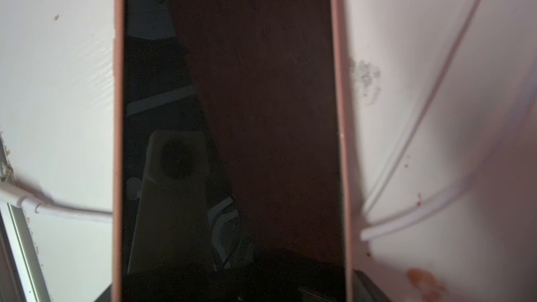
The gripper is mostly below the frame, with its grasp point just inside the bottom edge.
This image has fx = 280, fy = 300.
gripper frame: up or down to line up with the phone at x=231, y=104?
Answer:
up
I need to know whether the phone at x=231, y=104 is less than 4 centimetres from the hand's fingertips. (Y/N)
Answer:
N
